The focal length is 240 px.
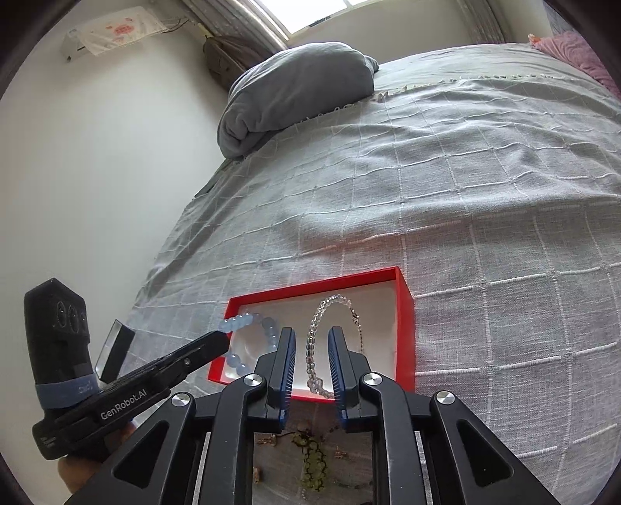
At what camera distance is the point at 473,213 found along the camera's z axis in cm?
18.7

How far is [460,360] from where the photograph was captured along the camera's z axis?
0.15m

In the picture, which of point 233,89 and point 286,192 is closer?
point 286,192

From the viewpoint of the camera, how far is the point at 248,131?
656 millimetres

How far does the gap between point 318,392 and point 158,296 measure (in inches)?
22.19

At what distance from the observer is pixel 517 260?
152mm

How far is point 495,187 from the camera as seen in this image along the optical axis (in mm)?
198

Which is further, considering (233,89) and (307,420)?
(233,89)

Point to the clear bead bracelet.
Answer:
(310, 345)

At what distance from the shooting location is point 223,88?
5.442 feet

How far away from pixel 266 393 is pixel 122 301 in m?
1.42

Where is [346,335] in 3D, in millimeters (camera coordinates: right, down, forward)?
(26, 46, 174)

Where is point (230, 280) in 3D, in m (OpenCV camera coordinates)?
(-0.133, 0.011, 0.378)

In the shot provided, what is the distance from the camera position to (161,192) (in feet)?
4.16

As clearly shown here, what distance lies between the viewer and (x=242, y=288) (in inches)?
13.60

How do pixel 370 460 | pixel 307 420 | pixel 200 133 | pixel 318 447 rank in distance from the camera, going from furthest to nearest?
pixel 200 133 → pixel 307 420 → pixel 318 447 → pixel 370 460

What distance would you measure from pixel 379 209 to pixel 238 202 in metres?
0.38

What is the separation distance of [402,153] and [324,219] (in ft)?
0.54
